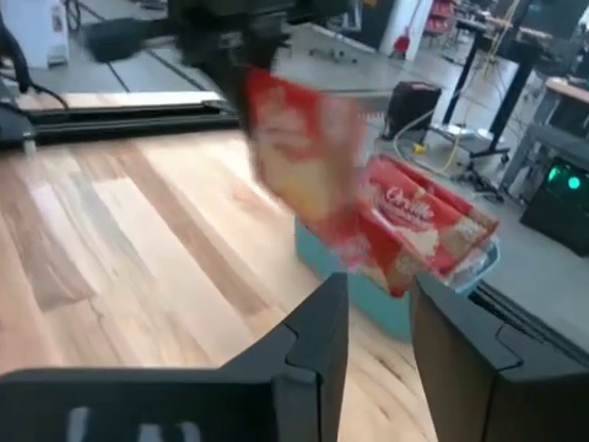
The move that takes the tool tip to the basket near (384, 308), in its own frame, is 2.7 cm to the right, 14.7 cm down and 22.0 cm forward.
